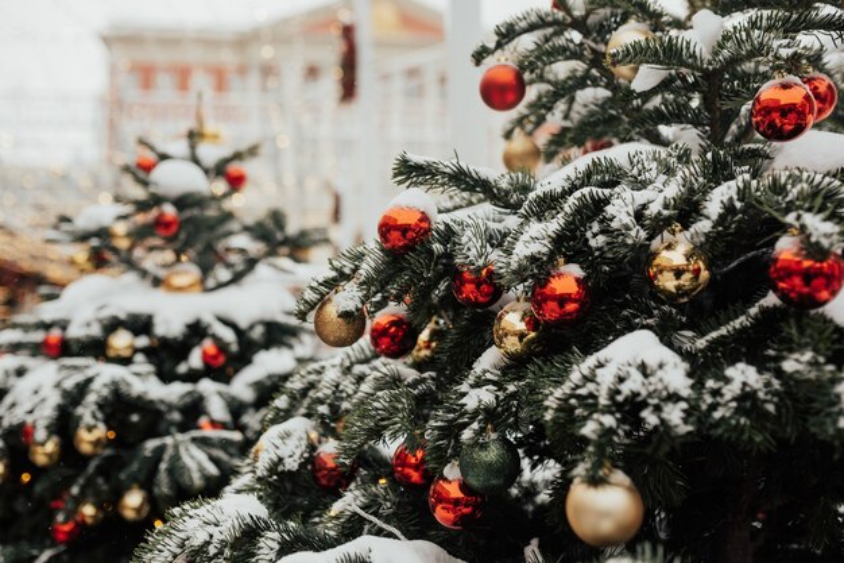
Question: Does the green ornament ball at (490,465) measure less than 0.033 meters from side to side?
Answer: No

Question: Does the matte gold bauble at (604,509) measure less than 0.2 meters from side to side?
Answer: Yes

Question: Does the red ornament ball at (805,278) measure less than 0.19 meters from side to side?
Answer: Yes

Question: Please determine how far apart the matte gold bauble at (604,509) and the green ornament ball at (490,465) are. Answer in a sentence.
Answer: The estimated distance from the green ornament ball at (490,465) to the matte gold bauble at (604,509) is 0.24 meters.

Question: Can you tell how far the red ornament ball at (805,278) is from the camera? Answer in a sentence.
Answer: In this image, the depth of the red ornament ball at (805,278) is roughly 1.26 meters.

